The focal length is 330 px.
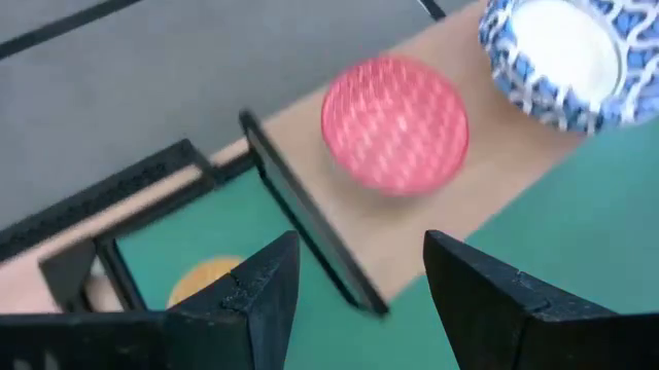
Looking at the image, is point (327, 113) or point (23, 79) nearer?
point (327, 113)

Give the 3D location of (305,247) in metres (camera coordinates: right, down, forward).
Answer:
(-0.036, 0.077, 0.438)

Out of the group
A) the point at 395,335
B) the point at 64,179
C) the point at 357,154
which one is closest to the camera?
the point at 357,154

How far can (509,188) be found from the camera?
0.325m

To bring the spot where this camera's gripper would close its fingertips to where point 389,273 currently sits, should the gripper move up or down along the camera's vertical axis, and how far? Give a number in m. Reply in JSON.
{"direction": "down", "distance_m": 0.056}

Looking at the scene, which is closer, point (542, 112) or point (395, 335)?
point (542, 112)

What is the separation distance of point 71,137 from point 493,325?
65.58 inches

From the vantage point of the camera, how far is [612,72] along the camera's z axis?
32.8 centimetres

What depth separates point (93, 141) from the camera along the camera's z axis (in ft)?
4.331

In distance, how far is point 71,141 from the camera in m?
1.314

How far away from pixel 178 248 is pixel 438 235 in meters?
0.400

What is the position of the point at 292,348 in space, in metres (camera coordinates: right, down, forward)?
(-0.048, 0.194, 0.401)

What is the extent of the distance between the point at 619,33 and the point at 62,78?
5.922 feet

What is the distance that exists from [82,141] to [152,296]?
1241 millimetres

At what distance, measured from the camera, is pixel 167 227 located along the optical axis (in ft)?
1.409

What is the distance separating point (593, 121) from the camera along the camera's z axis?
0.286 meters

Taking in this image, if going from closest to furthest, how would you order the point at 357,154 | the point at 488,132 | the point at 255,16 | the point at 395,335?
1. the point at 357,154
2. the point at 488,132
3. the point at 395,335
4. the point at 255,16

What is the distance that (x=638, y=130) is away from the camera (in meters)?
0.532

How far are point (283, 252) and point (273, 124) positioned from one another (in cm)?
24.3

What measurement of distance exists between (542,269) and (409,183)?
1.062 ft

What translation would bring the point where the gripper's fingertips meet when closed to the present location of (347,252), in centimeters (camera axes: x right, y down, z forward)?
(0.2, 3.1, 15.4)

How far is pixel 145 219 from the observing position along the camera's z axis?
423mm

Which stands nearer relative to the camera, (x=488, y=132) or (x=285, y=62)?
(x=488, y=132)

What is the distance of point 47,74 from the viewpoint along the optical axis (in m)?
1.391

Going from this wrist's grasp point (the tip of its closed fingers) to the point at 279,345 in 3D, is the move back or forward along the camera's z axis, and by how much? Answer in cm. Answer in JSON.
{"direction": "back", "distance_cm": 2.9}

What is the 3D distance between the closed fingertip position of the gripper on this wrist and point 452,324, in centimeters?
3.5

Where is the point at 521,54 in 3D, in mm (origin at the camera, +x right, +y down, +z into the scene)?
(170, -121, 298)
